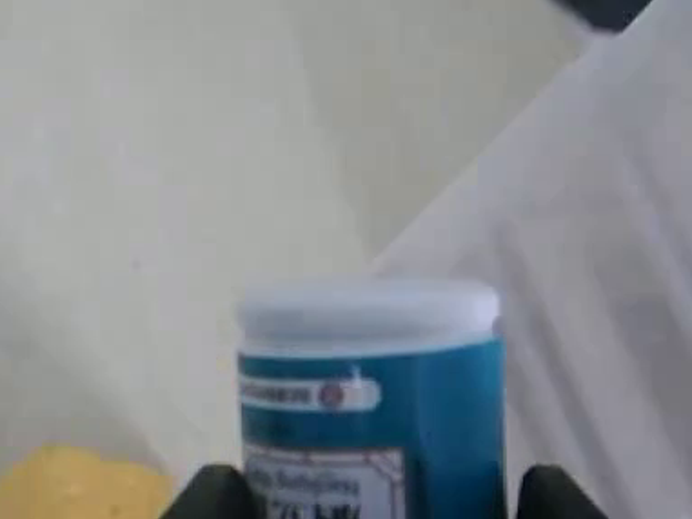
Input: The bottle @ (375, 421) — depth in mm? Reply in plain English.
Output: Measured from the camera, the bottle @ (375, 421) is 104 mm away.
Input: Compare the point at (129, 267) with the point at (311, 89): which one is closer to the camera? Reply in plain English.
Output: The nearer to the camera, of the point at (129, 267) and the point at (311, 89), is the point at (129, 267).
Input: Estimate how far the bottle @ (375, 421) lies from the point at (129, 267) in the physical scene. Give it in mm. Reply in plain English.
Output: As the crow flies, the point at (129, 267) to the bottle @ (375, 421) is 280 mm.
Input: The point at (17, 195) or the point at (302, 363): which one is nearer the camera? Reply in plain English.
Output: Between the point at (17, 195) and the point at (302, 363), the one closer to the camera is the point at (302, 363).
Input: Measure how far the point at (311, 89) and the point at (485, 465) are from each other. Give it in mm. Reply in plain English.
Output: The 3D distance between the point at (311, 89) and the point at (485, 465) comes to 383 mm.
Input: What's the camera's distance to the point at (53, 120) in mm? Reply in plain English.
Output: Along the camera's viewing axis, the point at (53, 120) is 387 mm out.
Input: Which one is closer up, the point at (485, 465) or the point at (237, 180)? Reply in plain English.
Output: Of the point at (485, 465) and the point at (237, 180), the camera is closer to the point at (485, 465).
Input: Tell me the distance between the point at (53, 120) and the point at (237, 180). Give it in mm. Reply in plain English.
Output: The distance of the point at (53, 120) from the point at (237, 180) is about 82 mm.
